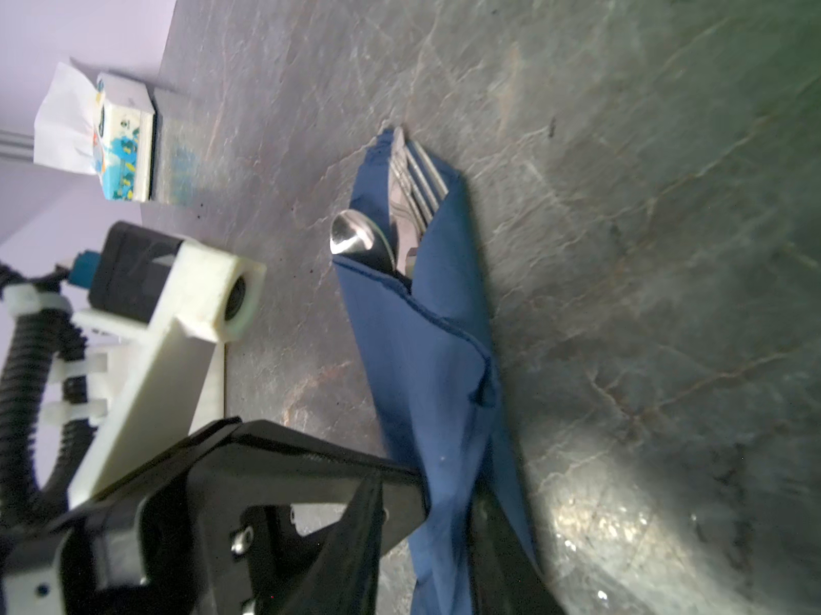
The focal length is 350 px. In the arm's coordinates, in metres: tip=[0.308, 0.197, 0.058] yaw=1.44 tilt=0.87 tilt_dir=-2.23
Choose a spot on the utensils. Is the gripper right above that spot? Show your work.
Utensils: at (405, 203)
Where the gripper would land: (491, 446)
Error right in the image ≈ -0.045 m
Error up in the image ≈ 0.084 m
Image right, in the arm's axes = (cos(yaw), sin(yaw)) = (cos(1.44), sin(1.44)) = (0.130, 0.991)
Image up, in the arm's axes = (-sin(yaw), cos(yaw)) = (-0.991, 0.130)
Move = error right × image right + error up × image up = -0.045 × (0.130, 0.991) + 0.084 × (-0.991, 0.130) = (-0.089, -0.034) m
Goal = tip + move = (0.308, 0.197) + (-0.089, -0.034) = (0.219, 0.163) m
Length of the move = √((-0.089)² + (-0.034)²) = 0.095 m
Lined up (within 0.02 m)? 0.095 ≥ 0.02, so no
